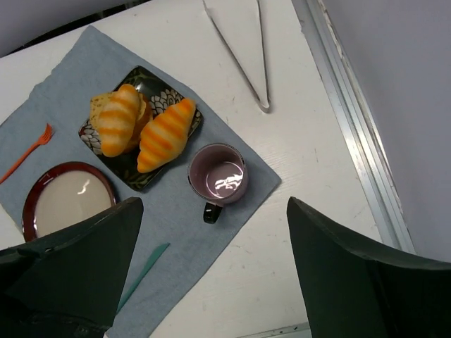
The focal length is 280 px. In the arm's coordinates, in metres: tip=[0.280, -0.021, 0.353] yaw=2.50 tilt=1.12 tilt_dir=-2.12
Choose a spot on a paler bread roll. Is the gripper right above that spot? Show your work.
Paler bread roll: pixel (165, 134)
Going straight down, the gripper lands at: (260, 225)
Gap right in the image ≈ -0.149 m
Gap up in the image ≈ 0.148 m
Image right, in the arm's axes = (cos(yaw), sin(yaw)) = (cos(2.50), sin(2.50)) = (-0.801, 0.598)
Image up, in the arm's axes = (-sin(yaw), cos(yaw)) = (-0.598, -0.801)
Move = gap right × image right + gap up × image up = -0.149 × (-0.801, 0.598) + 0.148 × (-0.598, -0.801) = (0.031, -0.208) m
New position = tip + move = (0.280, -0.021) + (0.031, -0.208) = (0.311, -0.229) m
Length of the move = √(0.031² + (-0.208)²) = 0.210 m
Lined up (within 0.02 m)? 0.210 ≥ 0.02, so no
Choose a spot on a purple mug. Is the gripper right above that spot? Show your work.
Purple mug: pixel (218, 177)
Going straight down, the gripper lands at: (260, 225)
Gap right in the image ≈ -0.071 m
Gap up in the image ≈ 0.084 m
Image right, in the arm's axes = (cos(yaw), sin(yaw)) = (cos(2.50), sin(2.50)) = (-0.801, 0.598)
Image up, in the arm's axes = (-sin(yaw), cos(yaw)) = (-0.598, -0.801)
Move = gap right × image right + gap up × image up = -0.071 × (-0.801, 0.598) + 0.084 × (-0.598, -0.801) = (0.007, -0.110) m
New position = tip + move = (0.280, -0.021) + (0.007, -0.110) = (0.287, -0.131) m
Length of the move = √(0.007² + (-0.110)²) = 0.110 m
Lined up (within 0.02 m)? 0.110 ≥ 0.02, so no
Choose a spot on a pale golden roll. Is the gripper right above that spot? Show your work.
Pale golden roll: pixel (118, 115)
Going straight down, the gripper lands at: (260, 225)
Gap right in the image ≈ -0.227 m
Gap up in the image ≈ 0.177 m
Image right, in the arm's axes = (cos(yaw), sin(yaw)) = (cos(2.50), sin(2.50)) = (-0.801, 0.598)
Image up, in the arm's axes = (-sin(yaw), cos(yaw)) = (-0.598, -0.801)
Move = gap right × image right + gap up × image up = -0.227 × (-0.801, 0.598) + 0.177 × (-0.598, -0.801) = (0.076, -0.278) m
New position = tip + move = (0.280, -0.021) + (0.076, -0.278) = (0.356, -0.299) m
Length of the move = √(0.076² + (-0.278)²) = 0.288 m
Lined up (within 0.02 m)? 0.288 ≥ 0.02, so no
